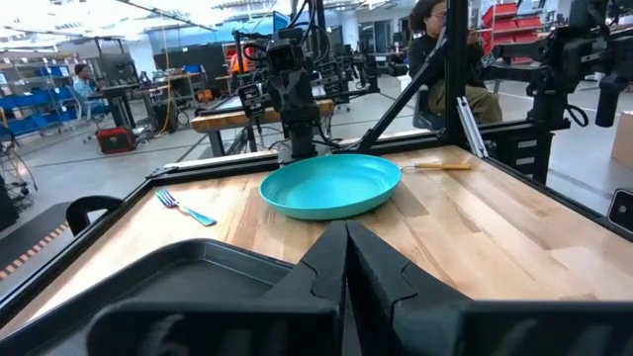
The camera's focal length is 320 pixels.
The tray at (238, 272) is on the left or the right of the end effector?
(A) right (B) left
(B)
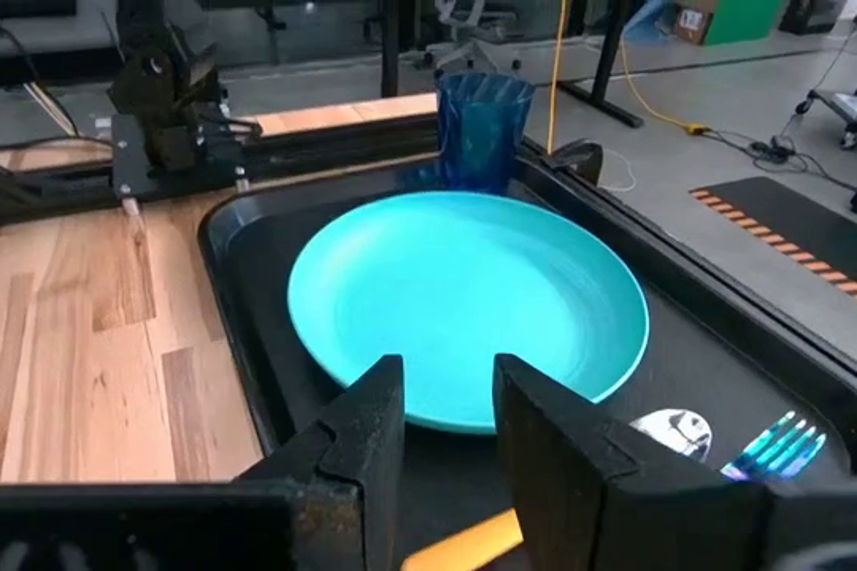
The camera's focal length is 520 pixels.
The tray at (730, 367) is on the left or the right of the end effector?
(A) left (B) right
(B)
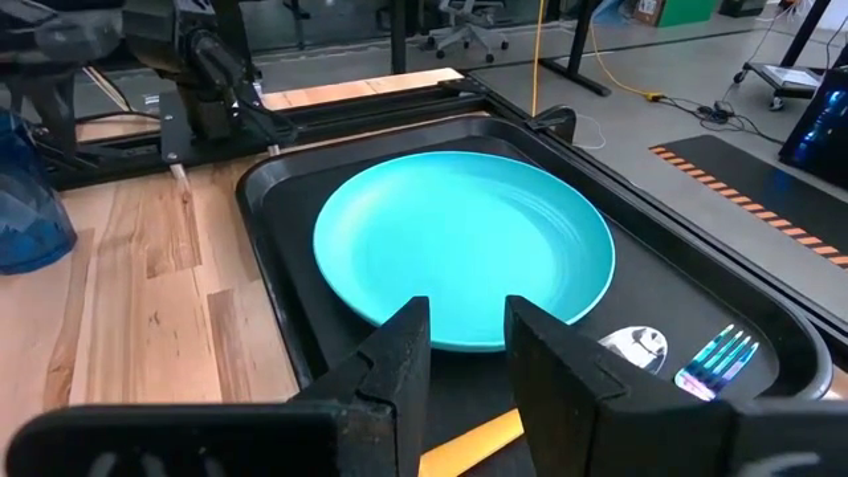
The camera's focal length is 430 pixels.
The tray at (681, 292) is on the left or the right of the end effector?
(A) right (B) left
(A)
